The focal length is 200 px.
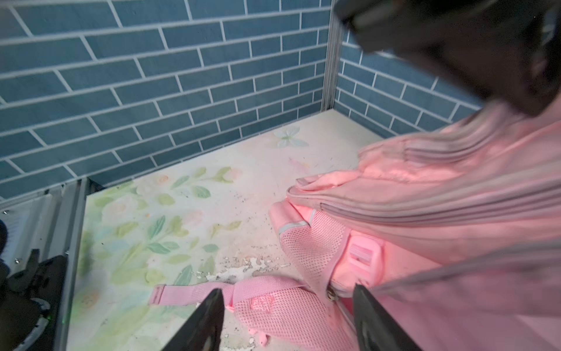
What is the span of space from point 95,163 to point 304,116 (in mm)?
612

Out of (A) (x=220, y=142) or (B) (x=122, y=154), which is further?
(A) (x=220, y=142)

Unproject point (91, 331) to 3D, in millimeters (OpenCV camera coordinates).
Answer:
(-262, 186, 265)

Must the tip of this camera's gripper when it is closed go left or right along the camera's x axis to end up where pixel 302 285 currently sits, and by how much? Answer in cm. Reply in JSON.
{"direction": "right", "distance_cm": 2.4}

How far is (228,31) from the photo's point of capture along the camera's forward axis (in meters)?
0.459

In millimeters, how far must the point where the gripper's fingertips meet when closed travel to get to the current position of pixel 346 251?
196

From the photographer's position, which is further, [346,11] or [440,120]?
[440,120]

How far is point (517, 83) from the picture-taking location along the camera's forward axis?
7.6cm

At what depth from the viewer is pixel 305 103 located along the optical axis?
700 mm

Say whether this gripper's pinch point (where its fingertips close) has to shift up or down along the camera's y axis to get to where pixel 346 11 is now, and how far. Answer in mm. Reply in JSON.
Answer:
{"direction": "up", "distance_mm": 130}

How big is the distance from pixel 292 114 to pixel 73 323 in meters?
0.671

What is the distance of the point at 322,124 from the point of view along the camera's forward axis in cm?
62.2

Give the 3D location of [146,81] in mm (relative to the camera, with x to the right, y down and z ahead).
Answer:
(-304, -209, 430)

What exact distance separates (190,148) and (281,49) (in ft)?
1.203

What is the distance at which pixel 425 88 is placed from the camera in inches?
18.06

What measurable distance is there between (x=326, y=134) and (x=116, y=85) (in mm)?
507

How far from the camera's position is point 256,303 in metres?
0.261

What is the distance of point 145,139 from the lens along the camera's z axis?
0.491 meters

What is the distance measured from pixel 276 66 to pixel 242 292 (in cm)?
54.5

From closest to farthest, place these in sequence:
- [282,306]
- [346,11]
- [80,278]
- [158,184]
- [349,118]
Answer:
[346,11] < [282,306] < [80,278] < [158,184] < [349,118]

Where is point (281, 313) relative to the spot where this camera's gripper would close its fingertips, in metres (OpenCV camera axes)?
(-0.004, 0.099, 0.148)

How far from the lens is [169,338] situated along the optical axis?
258mm

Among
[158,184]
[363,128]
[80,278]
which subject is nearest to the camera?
[80,278]

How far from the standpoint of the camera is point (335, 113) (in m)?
0.667

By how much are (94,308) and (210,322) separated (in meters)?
0.345

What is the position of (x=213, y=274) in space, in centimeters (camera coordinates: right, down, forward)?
(-11.4, 13.4, 31.3)

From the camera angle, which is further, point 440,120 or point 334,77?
point 334,77
